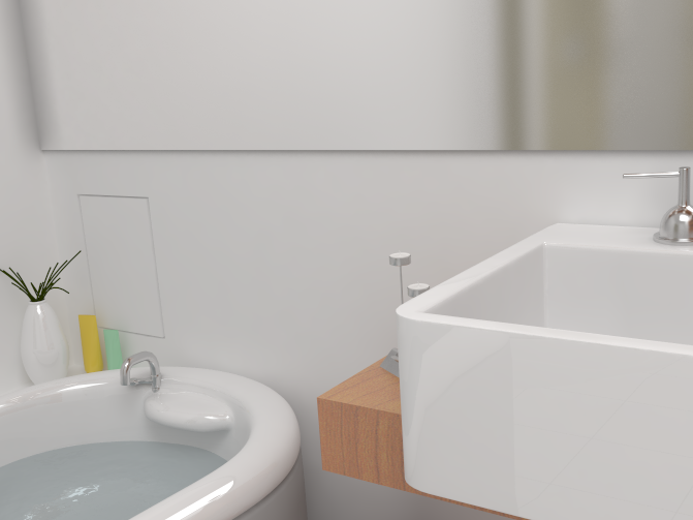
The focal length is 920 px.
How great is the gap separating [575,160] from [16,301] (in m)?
1.36

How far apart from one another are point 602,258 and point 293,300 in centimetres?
70

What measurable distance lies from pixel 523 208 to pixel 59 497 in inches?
40.0

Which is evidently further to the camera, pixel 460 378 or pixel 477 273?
pixel 477 273

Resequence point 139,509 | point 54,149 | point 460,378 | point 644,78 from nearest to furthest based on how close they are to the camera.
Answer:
point 460,378
point 644,78
point 139,509
point 54,149

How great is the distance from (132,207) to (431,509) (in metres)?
0.93

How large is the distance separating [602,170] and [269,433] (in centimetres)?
72

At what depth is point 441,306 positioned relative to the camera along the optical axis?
113cm

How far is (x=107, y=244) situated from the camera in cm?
214

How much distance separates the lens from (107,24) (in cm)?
196

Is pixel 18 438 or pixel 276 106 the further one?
pixel 18 438

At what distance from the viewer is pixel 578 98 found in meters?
1.45

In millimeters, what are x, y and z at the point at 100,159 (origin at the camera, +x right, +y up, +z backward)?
(-567, 232, -2084)

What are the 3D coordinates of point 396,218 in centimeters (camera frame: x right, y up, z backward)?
(9, 8, -168)

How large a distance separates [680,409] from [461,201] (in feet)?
2.45

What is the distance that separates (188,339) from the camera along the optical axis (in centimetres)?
206

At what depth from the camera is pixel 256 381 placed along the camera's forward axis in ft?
6.27

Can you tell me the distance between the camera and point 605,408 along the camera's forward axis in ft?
3.13

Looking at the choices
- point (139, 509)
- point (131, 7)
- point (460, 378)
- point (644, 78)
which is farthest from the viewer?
point (131, 7)

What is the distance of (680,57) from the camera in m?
1.35

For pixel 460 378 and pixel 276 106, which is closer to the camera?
pixel 460 378

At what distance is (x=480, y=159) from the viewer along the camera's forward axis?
5.14 feet

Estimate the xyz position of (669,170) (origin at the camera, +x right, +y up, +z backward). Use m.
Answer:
(0.48, 0.13, -1.41)
